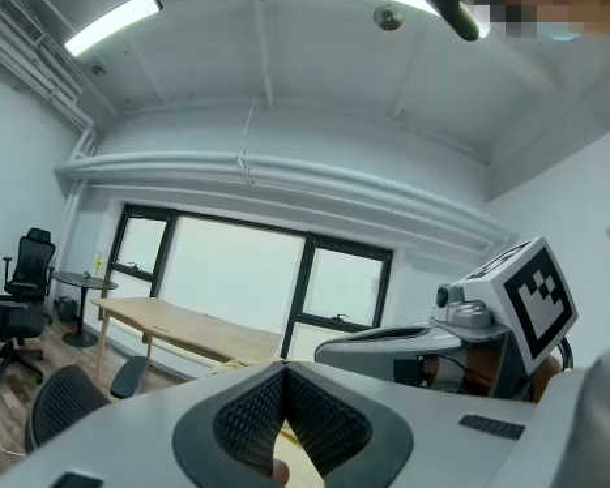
For the surface at (357, 135) versus the surface at (205, 315), closer to the camera is the surface at (205, 315).
The surface at (136, 226) sits 2.3 meters from the camera.
The additional distance from the camera to the surface at (449, 195), beyond the surface at (352, 188), is 0.4 meters.
A string stretched from the surface at (205, 315) to the surface at (291, 218) would measure 1.4 meters.
Relative to the camera, the surface at (274, 249) sits at a depth of 2.3 meters.
The actual distance between the surface at (449, 195) and the surface at (136, 226) is close to 4.2 meters.
The estimated depth of the surface at (291, 218) from the camera is 2.1 meters.
